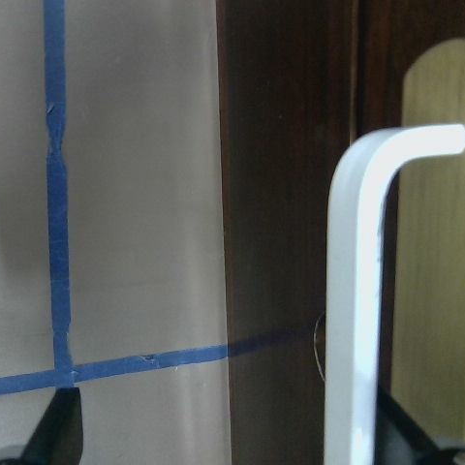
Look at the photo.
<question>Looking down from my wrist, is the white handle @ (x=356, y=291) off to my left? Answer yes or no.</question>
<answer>no</answer>
